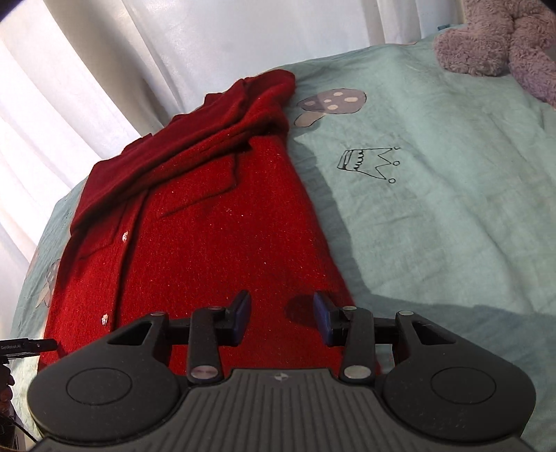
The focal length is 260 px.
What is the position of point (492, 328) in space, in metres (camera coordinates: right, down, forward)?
(0.131, 0.060, 0.115)

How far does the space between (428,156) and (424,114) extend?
0.067m

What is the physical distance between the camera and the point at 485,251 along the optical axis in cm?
13.9

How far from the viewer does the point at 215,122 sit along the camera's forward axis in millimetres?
338

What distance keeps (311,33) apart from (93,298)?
24.22 inches

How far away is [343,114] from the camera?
0.284 metres

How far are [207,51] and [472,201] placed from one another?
553 millimetres

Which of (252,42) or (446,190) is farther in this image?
(252,42)

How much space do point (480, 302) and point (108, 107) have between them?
2.589 ft

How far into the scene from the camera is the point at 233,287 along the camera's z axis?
19.9cm

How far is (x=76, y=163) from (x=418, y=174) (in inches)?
35.30

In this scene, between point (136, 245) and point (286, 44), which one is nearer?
point (136, 245)

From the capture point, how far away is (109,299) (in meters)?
0.246

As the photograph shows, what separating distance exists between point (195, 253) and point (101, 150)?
2.098 feet

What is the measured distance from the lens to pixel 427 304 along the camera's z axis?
5.85 inches

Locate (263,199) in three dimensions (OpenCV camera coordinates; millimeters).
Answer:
(-19, -32, 245)

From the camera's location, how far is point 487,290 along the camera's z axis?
127 mm

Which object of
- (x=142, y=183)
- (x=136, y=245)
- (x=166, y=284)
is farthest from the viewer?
(x=142, y=183)

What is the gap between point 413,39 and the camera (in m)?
0.412

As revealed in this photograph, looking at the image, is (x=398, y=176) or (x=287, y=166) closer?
(x=398, y=176)

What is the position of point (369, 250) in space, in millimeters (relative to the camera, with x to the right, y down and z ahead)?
(65, 14, 190)

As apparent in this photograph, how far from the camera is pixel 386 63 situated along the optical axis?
1.026ft

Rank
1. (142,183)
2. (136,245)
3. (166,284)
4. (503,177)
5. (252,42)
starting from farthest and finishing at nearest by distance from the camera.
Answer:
(252,42) → (142,183) → (136,245) → (166,284) → (503,177)
